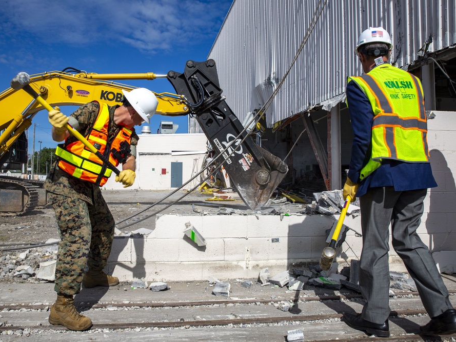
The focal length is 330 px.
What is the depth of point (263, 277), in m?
3.395
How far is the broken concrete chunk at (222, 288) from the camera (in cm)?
308.6
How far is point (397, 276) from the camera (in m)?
3.354
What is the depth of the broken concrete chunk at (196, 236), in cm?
340.4
